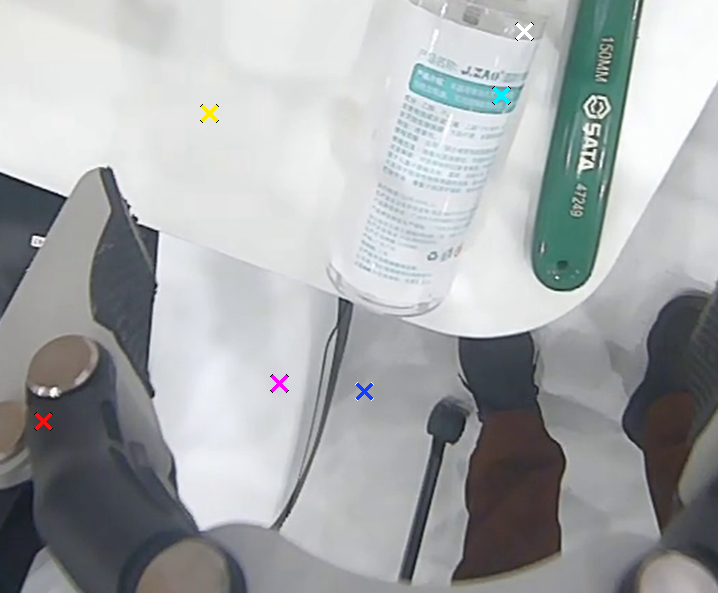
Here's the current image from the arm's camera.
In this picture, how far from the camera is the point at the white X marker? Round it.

6 inches

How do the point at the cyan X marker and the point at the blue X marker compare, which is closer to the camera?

the point at the cyan X marker

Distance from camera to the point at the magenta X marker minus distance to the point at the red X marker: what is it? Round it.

35 inches

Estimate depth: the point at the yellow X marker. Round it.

8 inches

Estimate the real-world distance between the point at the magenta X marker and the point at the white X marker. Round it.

34 inches

